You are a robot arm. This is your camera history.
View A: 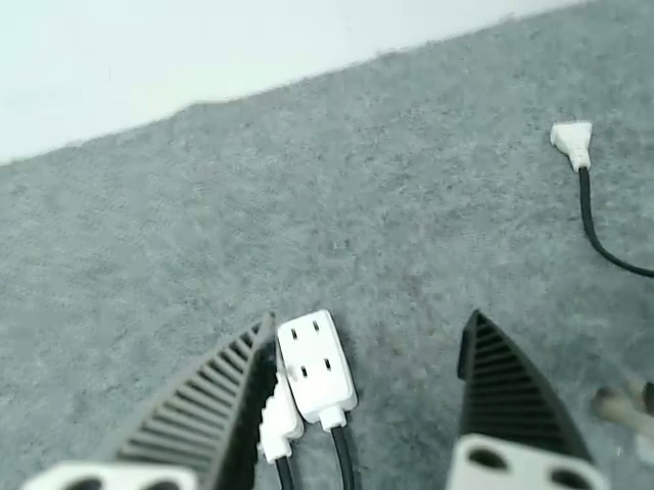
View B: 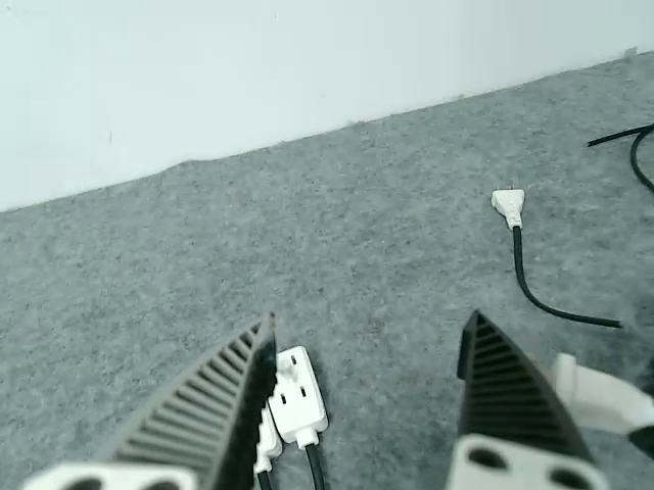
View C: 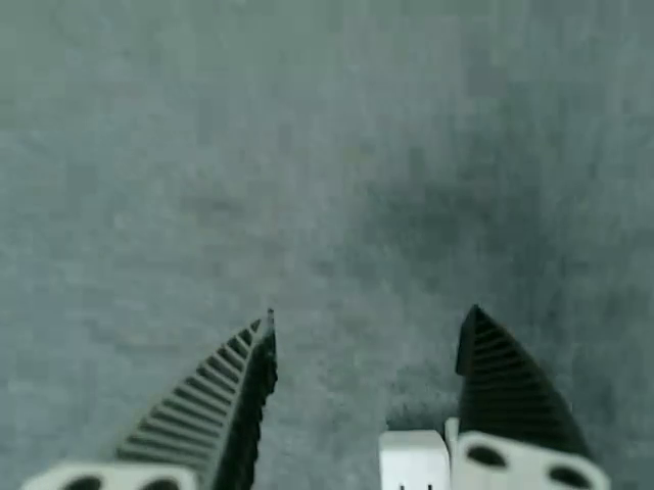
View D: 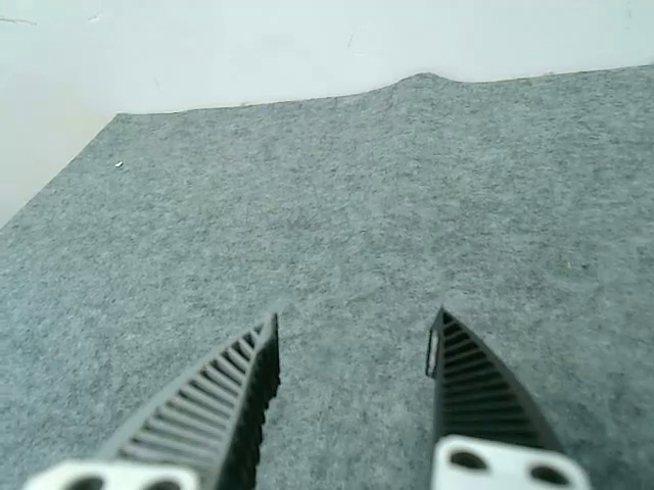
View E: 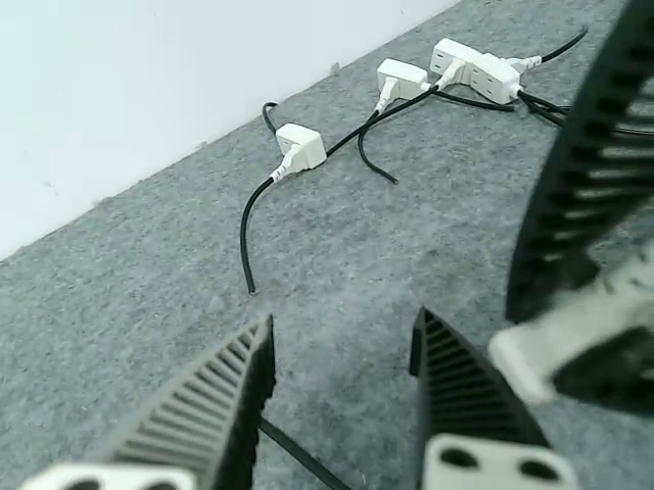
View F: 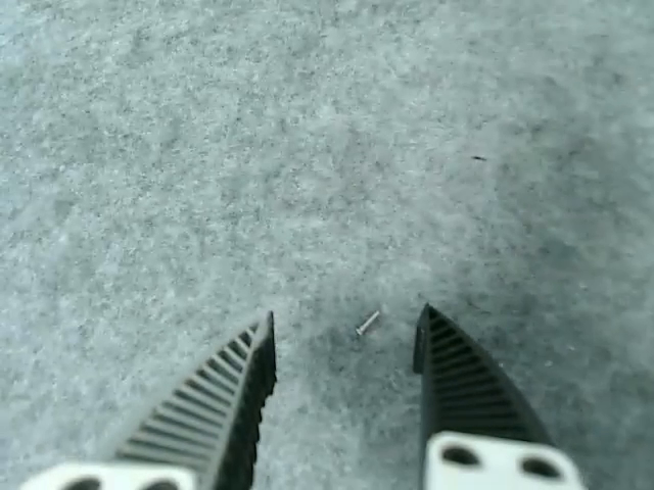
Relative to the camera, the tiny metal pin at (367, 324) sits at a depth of 14.9 centimeters.
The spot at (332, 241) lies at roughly 15.7 centimeters from the camera.
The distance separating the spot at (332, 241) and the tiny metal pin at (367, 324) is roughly 3.0 centimeters.
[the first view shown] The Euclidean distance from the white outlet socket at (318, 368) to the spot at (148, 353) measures 11.2 centimeters.
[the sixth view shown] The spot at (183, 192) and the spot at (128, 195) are 2.2 centimeters apart.
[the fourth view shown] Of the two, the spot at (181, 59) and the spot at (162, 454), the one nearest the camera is the spot at (162, 454).
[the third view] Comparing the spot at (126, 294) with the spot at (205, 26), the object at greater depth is the spot at (205, 26).
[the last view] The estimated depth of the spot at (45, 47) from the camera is 20.2 centimeters.
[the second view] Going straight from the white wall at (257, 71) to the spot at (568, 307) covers 34.2 centimeters.
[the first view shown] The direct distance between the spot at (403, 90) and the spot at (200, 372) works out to 35.0 centimeters.
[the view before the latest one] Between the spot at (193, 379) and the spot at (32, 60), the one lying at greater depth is the spot at (32, 60).
